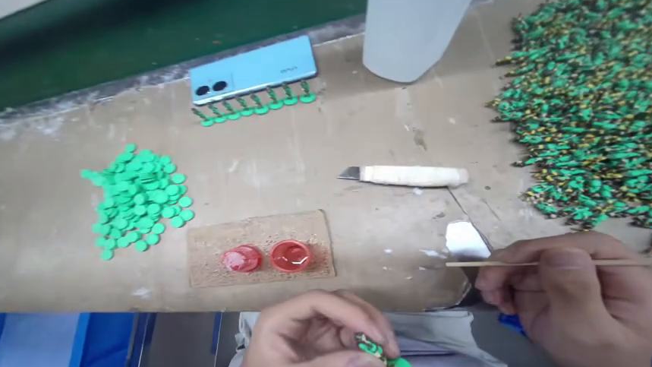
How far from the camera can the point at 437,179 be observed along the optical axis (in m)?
0.240

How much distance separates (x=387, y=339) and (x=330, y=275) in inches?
4.38

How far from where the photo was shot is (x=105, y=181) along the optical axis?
27.2 cm

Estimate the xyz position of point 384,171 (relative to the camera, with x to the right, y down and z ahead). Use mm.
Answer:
(55, -13, 253)

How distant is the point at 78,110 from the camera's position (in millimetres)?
341

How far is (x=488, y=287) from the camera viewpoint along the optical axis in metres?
0.173

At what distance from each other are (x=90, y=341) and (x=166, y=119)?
0.529 m

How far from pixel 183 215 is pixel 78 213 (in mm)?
176

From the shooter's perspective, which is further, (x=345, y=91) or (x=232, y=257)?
(x=345, y=91)

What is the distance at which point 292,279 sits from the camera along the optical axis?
218mm

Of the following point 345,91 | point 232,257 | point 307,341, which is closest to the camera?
point 307,341

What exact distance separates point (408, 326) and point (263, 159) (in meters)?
0.346

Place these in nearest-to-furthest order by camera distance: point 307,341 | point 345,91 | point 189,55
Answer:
point 307,341 → point 345,91 → point 189,55

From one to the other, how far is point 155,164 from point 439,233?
0.341 meters

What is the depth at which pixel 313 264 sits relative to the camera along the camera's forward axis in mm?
221

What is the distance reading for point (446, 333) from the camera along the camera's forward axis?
29.6 cm

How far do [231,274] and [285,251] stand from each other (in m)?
0.068

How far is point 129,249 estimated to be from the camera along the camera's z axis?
243 millimetres

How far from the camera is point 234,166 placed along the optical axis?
0.920 ft

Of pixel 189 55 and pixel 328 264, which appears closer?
pixel 328 264

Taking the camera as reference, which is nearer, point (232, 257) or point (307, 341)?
point (307, 341)

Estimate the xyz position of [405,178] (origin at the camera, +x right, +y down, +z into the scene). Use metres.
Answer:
(0.073, -0.004, 0.248)

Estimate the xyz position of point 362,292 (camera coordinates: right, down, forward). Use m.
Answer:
(0.035, 0.134, 0.211)
